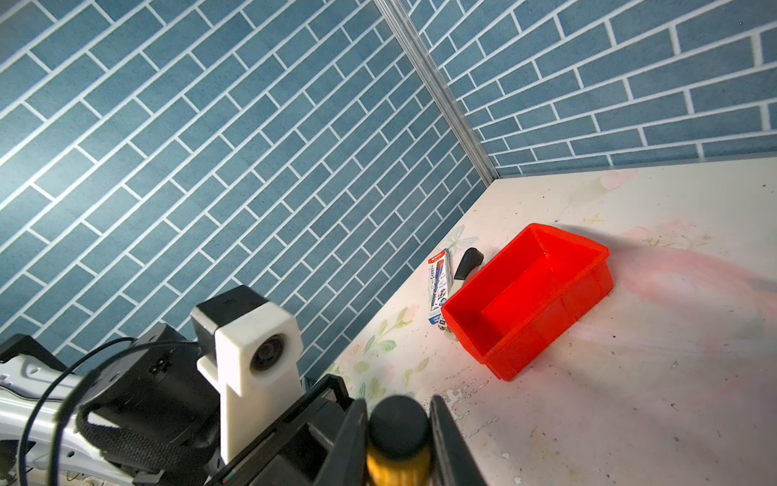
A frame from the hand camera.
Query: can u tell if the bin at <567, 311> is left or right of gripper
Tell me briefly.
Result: Right.
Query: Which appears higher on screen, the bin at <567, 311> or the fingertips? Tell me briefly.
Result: The bin at <567, 311> is higher in the picture.
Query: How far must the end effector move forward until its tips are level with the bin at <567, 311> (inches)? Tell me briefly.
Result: I'd say 7.9 inches.
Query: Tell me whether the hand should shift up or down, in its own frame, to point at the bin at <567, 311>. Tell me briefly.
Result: It's down in the gripper's frame.
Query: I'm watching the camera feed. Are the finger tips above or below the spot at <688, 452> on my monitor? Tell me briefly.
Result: In the picture, the finger tips are above the spot at <688, 452>.
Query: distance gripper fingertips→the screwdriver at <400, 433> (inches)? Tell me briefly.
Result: approx 0.6 inches
